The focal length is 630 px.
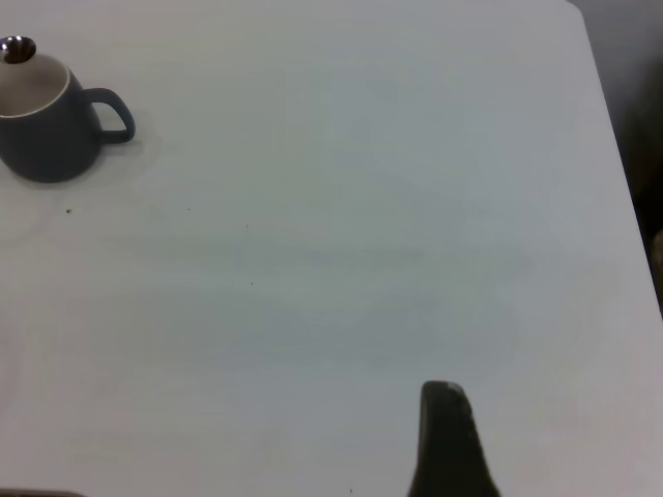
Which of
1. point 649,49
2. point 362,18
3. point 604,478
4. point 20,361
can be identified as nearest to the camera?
point 604,478

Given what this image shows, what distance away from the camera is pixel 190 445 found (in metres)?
0.464

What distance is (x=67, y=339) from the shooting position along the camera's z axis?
509 mm

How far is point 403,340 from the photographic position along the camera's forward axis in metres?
0.509

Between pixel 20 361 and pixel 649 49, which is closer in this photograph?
pixel 20 361

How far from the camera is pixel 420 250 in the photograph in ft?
1.819

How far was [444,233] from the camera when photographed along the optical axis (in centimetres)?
56.4

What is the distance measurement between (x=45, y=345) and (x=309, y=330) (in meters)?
0.210

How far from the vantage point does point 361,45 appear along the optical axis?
0.695m

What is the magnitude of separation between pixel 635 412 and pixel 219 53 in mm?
529

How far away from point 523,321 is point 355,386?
0.149 metres

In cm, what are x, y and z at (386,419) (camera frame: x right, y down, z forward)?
(4.6, 12.5, 47.4)

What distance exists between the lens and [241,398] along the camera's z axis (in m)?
0.483

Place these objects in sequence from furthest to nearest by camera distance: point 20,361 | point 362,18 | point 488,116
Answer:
point 362,18, point 488,116, point 20,361

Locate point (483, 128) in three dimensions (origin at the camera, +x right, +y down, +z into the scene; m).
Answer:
(0.157, -0.124, 0.629)

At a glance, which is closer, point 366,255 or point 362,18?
point 366,255

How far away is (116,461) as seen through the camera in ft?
1.504

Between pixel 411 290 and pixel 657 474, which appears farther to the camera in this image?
pixel 411 290

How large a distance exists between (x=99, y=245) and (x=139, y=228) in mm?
37

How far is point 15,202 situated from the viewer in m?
0.582

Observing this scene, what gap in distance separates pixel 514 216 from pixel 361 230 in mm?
140

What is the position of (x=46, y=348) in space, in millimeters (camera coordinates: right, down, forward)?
(-222, 75, 506)

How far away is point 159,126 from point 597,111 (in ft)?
1.445
